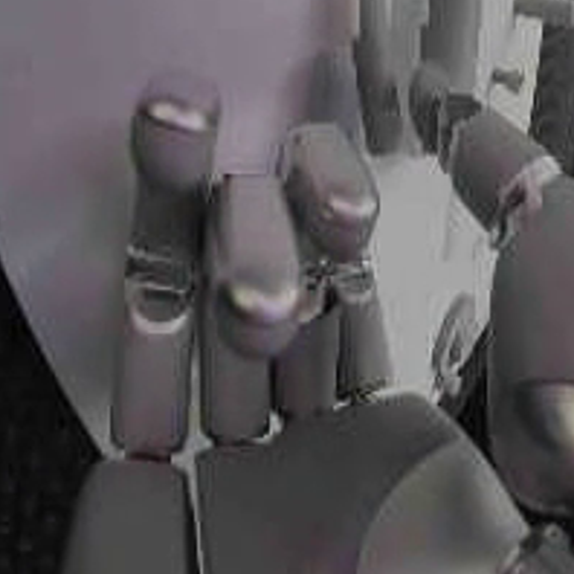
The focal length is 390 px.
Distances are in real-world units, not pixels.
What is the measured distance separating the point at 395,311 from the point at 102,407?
166 millimetres

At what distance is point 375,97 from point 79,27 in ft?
0.310

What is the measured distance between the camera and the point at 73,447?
4.91 inches

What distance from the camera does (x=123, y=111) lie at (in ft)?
0.307

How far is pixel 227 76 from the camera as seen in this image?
0.353 ft

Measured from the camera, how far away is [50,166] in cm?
8.8

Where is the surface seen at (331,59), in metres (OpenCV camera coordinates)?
(0.014, -0.064, 0.127)

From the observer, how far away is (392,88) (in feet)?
0.412

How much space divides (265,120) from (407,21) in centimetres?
6.1

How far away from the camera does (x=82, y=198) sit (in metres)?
0.096

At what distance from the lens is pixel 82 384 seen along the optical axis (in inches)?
4.51

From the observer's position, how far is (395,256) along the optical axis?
20.8cm

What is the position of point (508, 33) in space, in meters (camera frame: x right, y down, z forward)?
(0.145, -0.134, 0.204)

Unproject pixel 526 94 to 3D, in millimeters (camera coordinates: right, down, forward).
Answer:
(202, -128, 269)

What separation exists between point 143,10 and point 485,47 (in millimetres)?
192

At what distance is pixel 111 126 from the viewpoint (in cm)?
9.3

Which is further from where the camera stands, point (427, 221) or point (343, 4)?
point (427, 221)

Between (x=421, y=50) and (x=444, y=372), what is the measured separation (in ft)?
0.775

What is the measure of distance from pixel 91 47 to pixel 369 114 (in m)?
0.092
